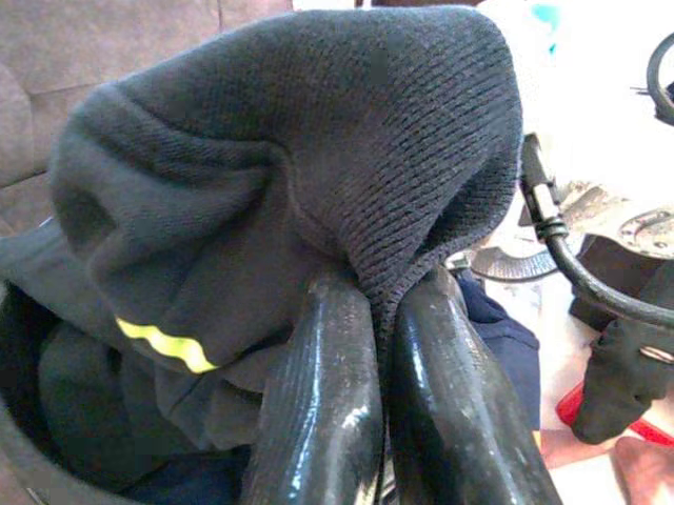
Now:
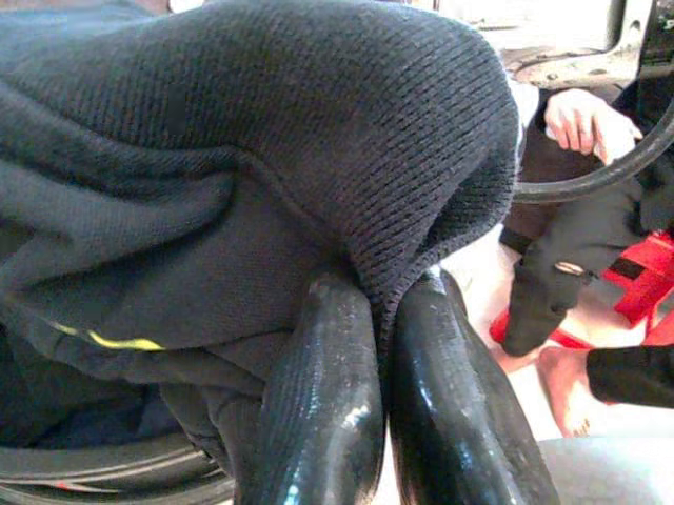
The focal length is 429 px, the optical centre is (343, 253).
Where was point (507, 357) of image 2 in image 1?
[577, 442]
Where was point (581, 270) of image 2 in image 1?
[671, 359]
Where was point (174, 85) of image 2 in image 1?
moved
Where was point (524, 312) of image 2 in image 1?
[601, 396]
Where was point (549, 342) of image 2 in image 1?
[628, 432]
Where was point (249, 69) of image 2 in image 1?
moved
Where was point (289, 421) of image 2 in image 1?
on the gripper
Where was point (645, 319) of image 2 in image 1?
out of view
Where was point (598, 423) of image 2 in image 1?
out of view
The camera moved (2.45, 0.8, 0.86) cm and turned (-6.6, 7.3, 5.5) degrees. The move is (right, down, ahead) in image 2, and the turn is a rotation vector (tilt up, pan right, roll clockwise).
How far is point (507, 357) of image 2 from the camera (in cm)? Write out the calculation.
In image 1: (577, 442)
Lens distortion: small
Without the rotation = (577, 442) rotated by (6.6, -7.3, -5.5) degrees = (516, 358)
Disparity in x = 516 − 507 = 9 px, too small to triangulate
Depth ≈ 99.3 cm
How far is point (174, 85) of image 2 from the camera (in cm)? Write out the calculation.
In image 1: it moved, so can't triangulate
Depth ≈ 7.9 cm
